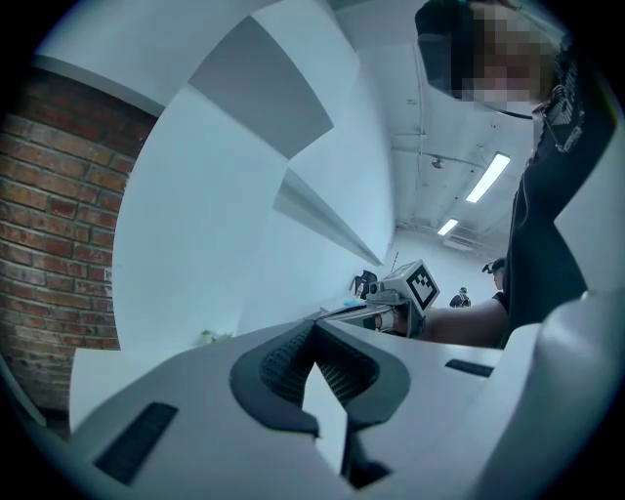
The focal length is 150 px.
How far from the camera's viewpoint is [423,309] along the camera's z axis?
0.174 m

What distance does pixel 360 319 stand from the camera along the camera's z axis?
0.178 meters

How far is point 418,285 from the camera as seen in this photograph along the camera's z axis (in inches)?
7.38

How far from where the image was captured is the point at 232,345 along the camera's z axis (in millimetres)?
67

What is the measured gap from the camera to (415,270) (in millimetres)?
197

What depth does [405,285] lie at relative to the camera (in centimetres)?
18.6

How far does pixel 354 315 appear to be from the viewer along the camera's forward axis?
0.182 metres

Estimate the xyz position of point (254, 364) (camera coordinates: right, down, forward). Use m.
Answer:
(-0.026, 0.053, 0.056)

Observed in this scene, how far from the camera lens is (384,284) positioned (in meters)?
0.237

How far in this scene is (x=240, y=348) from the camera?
0.065 meters

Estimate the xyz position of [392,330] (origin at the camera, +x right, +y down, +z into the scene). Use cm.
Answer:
(11.5, 11.4, 18.0)
